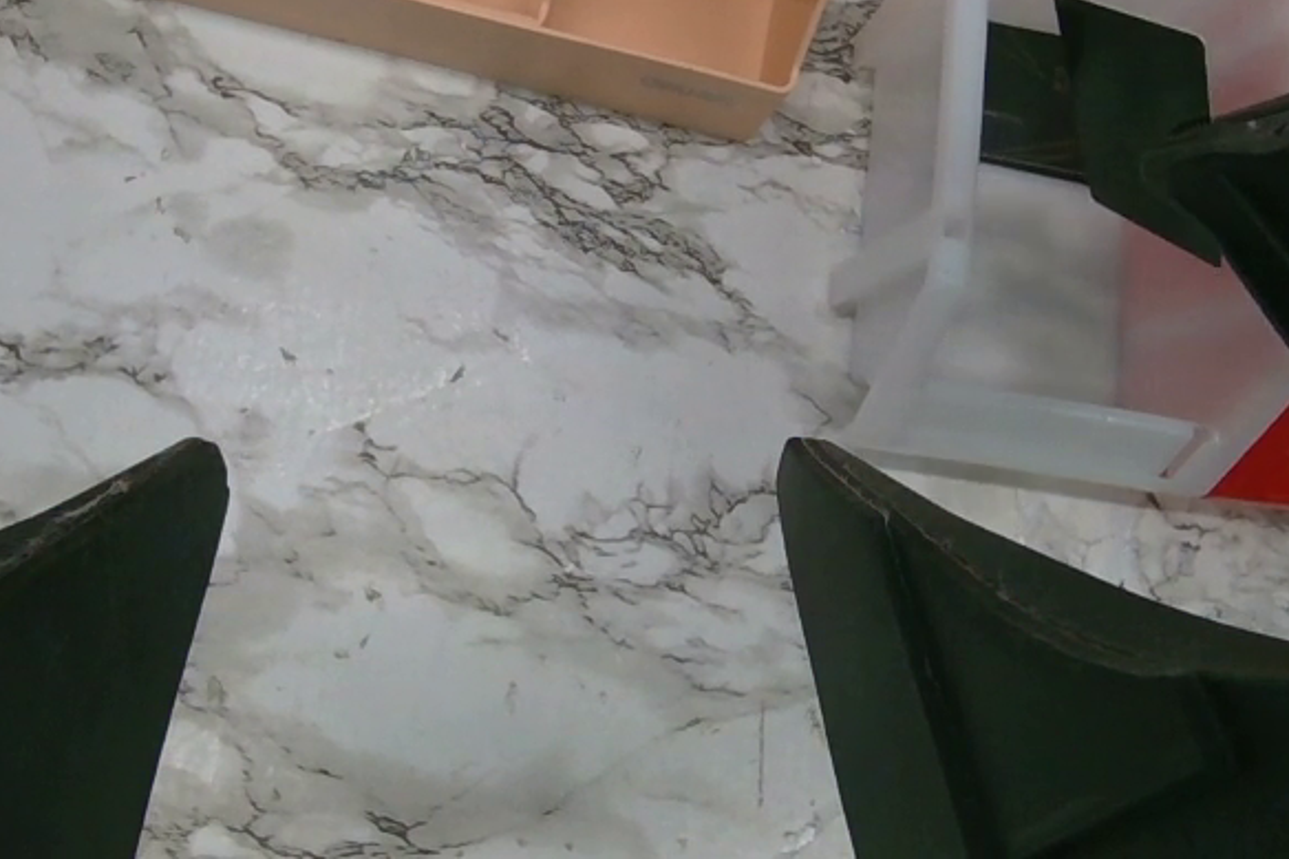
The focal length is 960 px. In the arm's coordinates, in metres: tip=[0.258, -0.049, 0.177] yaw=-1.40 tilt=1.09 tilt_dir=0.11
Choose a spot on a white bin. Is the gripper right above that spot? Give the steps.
White bin: pixel (1071, 356)
Where the gripper would land: (471, 508)
Error right in the picture ≈ 0.213 m
Error up in the picture ≈ 0.053 m
Picture right, in the arm's axes = (cos(yaw), sin(yaw)) = (cos(-1.40), sin(-1.40)) = (0.170, -0.985)
Picture up, in the arm's axes = (-sin(yaw), cos(yaw)) = (0.985, 0.170)
Move = error right × picture right + error up × picture up = 0.213 × (0.170, -0.985) + 0.053 × (0.985, 0.170) = (0.088, -0.201) m
New position = tip + move = (0.258, -0.049) + (0.088, -0.201) = (0.346, -0.250) m
Length of the move = √(0.088² + (-0.201)²) = 0.219 m
Lined up (within 0.02 m)? 0.219 ≥ 0.02, so no
